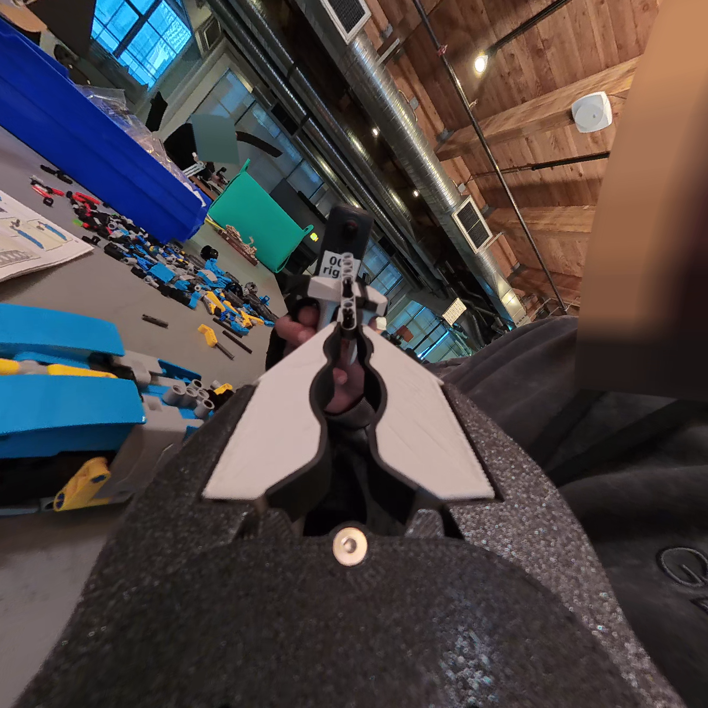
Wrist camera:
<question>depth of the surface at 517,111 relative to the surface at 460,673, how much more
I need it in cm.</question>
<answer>About 286.2 cm.</answer>
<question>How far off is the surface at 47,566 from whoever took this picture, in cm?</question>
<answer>About 10.9 cm.</answer>
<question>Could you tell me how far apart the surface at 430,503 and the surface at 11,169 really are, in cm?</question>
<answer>About 51.4 cm.</answer>
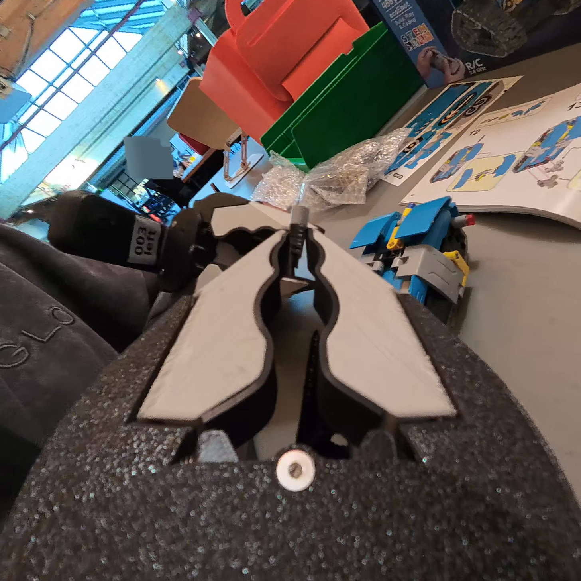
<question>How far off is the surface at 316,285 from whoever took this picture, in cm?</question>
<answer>About 10.5 cm.</answer>
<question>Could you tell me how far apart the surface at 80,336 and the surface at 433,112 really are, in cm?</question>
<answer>About 49.7 cm.</answer>
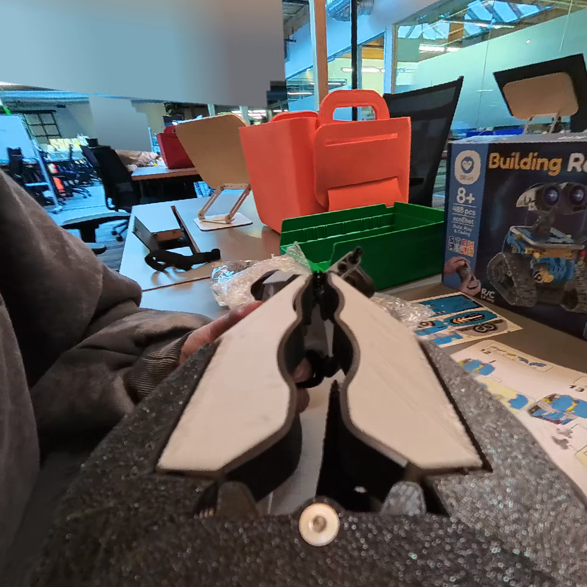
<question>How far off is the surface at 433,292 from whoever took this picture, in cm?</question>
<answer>About 53.9 cm.</answer>
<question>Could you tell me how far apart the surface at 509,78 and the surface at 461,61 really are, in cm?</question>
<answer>About 358.2 cm.</answer>
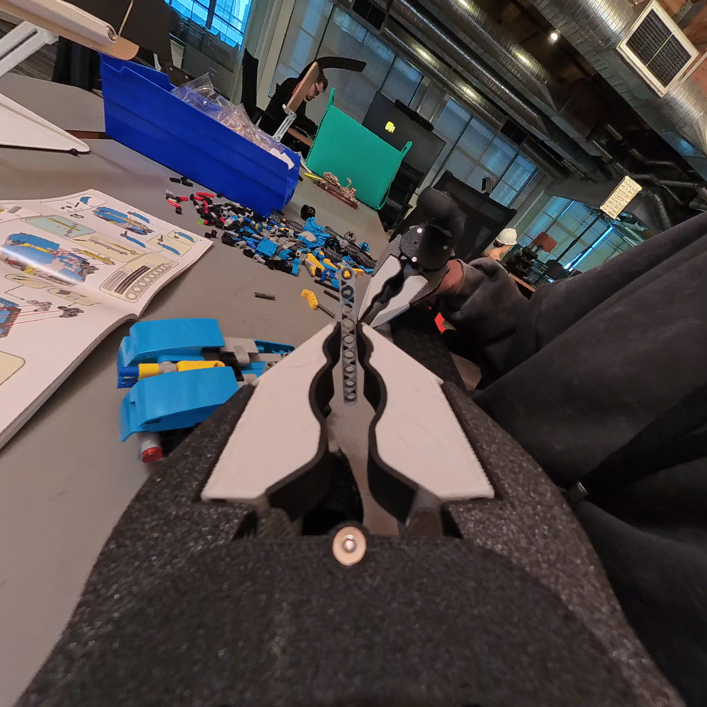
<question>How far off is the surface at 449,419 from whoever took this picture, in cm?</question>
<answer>About 8.2 cm.</answer>
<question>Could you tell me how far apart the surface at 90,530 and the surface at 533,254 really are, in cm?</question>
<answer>About 435.9 cm.</answer>
